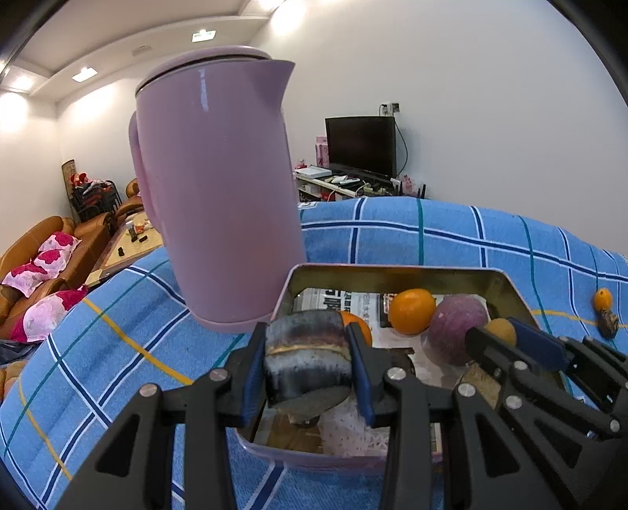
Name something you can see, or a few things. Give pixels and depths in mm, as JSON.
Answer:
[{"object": "dark grey-purple chunk", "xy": [306, 349], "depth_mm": 86}, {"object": "metal tin tray", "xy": [393, 275], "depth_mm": 198}, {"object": "tall pink jug", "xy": [216, 188], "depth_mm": 145}]

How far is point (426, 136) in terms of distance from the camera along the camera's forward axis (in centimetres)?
124.8

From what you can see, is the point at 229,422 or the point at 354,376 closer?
the point at 229,422

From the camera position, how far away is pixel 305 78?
6.650 ft

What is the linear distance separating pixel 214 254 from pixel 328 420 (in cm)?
14.1

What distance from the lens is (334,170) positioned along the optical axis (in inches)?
79.59

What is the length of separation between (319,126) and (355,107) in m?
0.617

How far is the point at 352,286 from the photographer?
0.704 feet

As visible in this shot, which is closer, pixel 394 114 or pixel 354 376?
pixel 354 376

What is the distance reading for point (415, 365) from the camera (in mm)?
159

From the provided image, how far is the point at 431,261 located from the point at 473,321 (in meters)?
0.112

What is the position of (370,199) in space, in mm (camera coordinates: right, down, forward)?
(82, -89, 296)

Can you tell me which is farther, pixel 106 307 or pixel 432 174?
pixel 432 174

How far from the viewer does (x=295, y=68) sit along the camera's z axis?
6.826ft

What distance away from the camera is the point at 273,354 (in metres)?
0.090

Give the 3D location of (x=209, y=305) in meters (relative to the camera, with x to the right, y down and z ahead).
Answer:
(-0.084, 0.032, 0.195)

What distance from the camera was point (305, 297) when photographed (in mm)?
217

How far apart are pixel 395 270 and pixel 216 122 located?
0.579 feet
